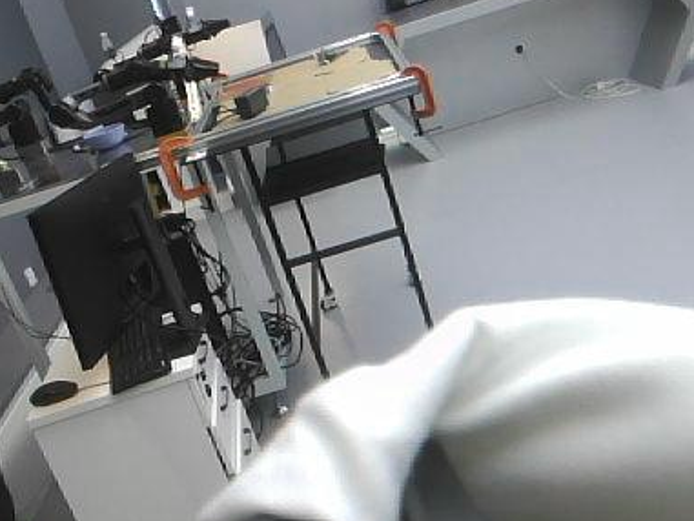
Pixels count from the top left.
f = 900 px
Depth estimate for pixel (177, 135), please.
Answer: The depth is 2.409 m.
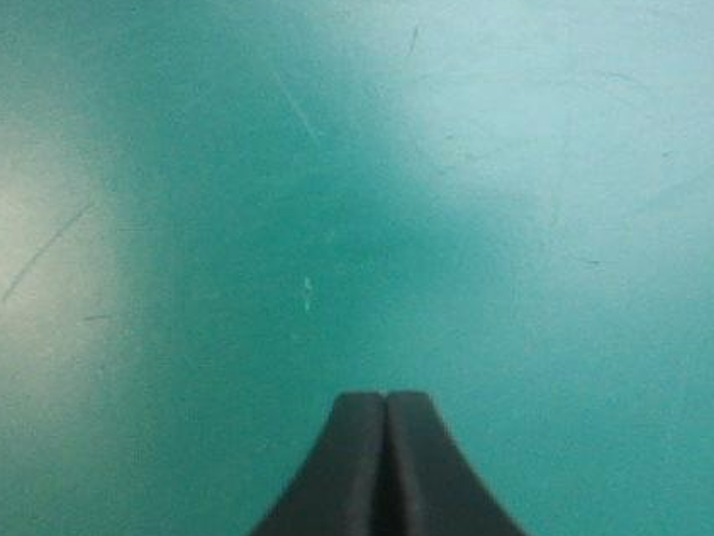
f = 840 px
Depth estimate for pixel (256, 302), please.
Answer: The depth is 0.212 m.
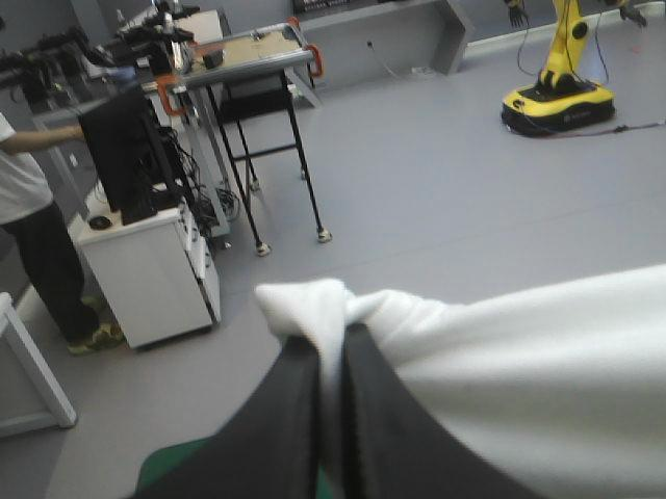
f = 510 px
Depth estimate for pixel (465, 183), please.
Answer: The depth is 3.015 m.
